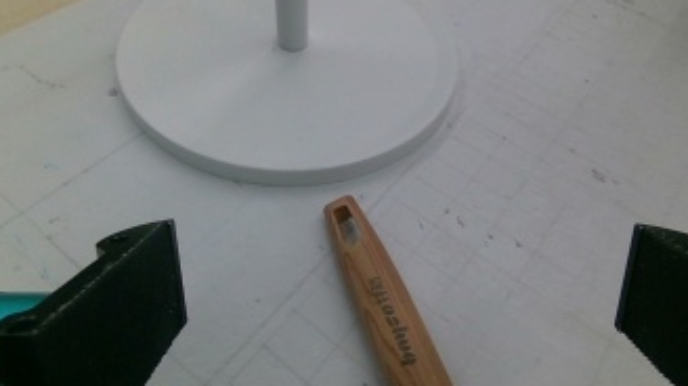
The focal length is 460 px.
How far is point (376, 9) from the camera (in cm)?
31.3
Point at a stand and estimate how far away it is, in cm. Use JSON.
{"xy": [288, 78], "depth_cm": 26.6}
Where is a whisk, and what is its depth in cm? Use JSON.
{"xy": [395, 330], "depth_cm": 17.6}
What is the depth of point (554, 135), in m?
0.272
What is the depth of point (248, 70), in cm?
26.8
